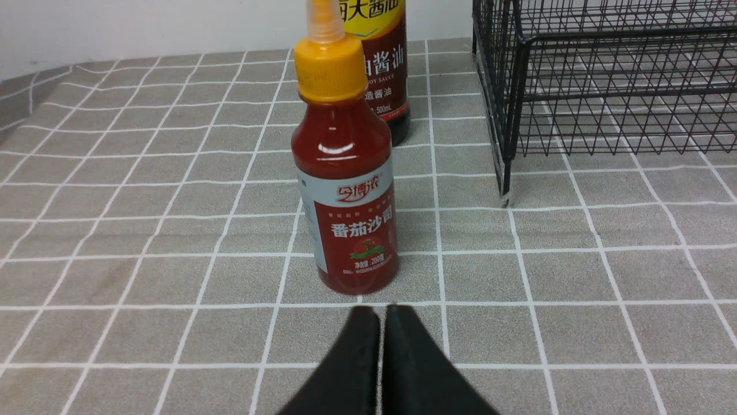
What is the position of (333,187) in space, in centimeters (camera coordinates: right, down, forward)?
(-1.8, -1.3, 25.9)

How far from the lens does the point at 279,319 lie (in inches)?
11.98

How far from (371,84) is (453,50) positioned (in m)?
0.232

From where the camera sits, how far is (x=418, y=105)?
19.20 inches

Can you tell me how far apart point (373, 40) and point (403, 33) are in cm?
3.3

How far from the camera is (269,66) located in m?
0.577

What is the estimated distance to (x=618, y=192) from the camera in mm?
369

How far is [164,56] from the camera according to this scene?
23.81 inches

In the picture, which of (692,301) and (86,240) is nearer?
(692,301)

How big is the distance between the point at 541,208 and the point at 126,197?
0.313 meters

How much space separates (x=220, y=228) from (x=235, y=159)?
89 millimetres

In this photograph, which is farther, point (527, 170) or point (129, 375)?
point (527, 170)

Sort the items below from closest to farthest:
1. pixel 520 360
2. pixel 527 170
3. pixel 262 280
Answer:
pixel 520 360, pixel 262 280, pixel 527 170

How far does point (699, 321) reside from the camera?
11.14 inches

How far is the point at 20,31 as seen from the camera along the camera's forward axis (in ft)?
1.919

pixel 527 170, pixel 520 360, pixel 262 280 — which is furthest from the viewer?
pixel 527 170

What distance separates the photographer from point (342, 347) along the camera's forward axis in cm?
9.4

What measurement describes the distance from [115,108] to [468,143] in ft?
1.167

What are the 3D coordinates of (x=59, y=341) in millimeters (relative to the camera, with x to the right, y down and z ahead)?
(-181, 74, 304)

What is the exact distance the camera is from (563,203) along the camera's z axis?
36.5cm

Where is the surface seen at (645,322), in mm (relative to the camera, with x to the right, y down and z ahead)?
(149, 59, 285)

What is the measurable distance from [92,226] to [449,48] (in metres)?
0.403
